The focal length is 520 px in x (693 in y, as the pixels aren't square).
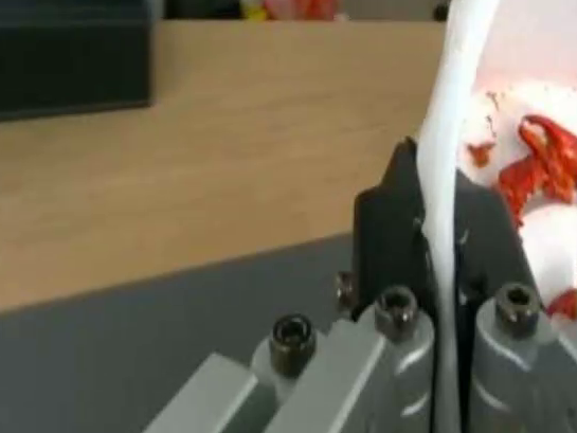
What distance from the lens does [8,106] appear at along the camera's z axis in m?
0.514

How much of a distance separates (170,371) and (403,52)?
0.468 metres

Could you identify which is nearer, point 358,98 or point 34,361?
point 34,361

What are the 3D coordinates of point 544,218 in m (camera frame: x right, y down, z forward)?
(0.101, 0.001, 0.191)

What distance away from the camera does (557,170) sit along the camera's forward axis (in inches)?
7.55

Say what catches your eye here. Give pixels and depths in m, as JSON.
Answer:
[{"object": "black box", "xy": [14, 8], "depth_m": 0.479}]

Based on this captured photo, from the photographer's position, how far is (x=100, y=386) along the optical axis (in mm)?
437

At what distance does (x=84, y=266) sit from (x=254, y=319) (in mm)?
150

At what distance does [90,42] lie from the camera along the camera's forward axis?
497 millimetres

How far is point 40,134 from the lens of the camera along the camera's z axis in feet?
1.771

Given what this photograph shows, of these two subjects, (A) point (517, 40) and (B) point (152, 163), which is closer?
(A) point (517, 40)

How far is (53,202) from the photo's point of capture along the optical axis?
1.664ft

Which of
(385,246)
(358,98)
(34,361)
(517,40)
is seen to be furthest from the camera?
(358,98)

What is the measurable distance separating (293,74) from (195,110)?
13.3cm

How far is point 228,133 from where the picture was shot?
58.5 centimetres

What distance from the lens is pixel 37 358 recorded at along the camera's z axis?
43.9 cm

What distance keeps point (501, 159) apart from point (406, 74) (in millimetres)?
531

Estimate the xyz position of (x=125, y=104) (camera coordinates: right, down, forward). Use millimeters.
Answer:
(-163, -87, 555)
